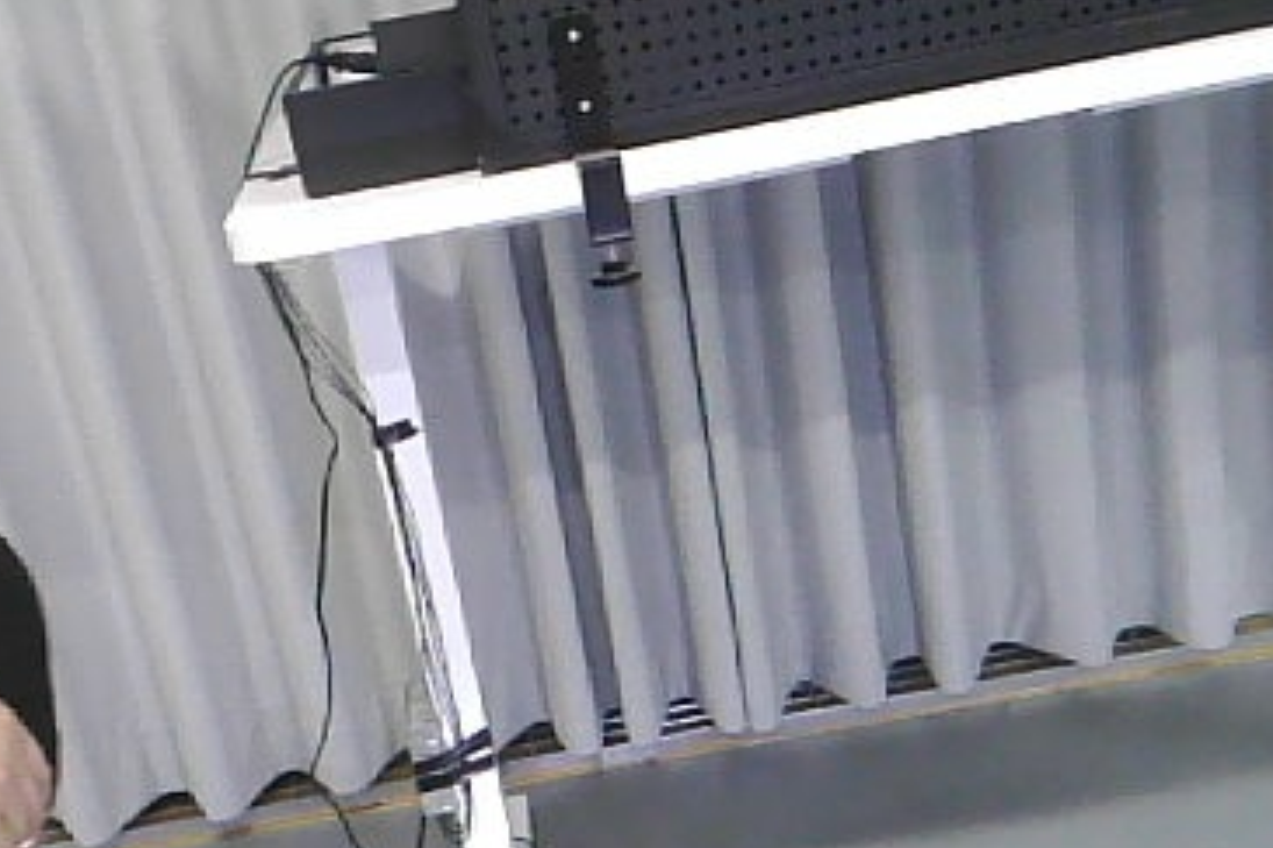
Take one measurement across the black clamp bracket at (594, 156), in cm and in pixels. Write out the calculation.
Physical size ~ 17.7 cm
Opposite edges: (567, 14), (620, 285)
Size in the image = sqrt((620 - 567)**2 + (285 - 14)**2) = 276 px
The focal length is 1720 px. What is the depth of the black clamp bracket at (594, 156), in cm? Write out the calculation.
Distance = focal length * physical size / size in the image = 1720 * 17.7 / 276 = 110.3 cm
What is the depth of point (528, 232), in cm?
182.7
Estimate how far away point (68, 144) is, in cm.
180.4
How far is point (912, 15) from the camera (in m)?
1.150
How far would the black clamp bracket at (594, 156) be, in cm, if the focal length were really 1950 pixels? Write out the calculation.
Distance = focal length * physical size / size in the image = 1950 * 17.7 / 276 = 125.1 cm
